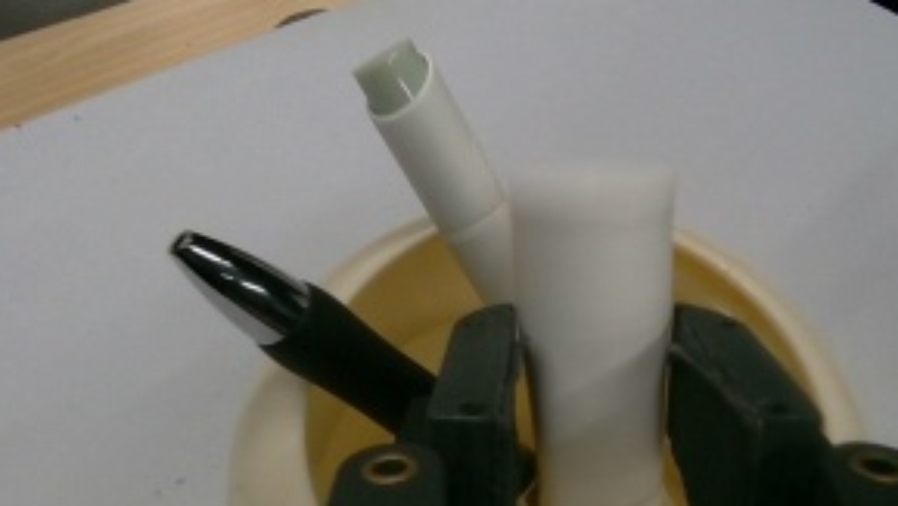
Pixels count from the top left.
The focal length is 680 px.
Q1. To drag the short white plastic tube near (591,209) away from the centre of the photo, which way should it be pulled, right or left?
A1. Right.

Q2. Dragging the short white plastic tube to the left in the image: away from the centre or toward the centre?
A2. Toward the centre.

